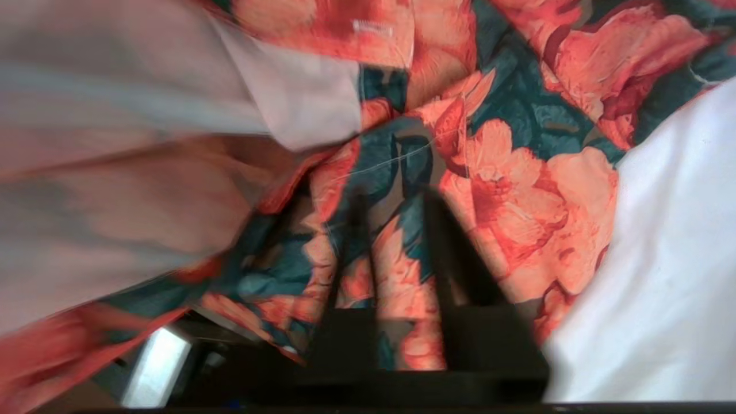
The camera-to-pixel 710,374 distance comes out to 233 millimeters.
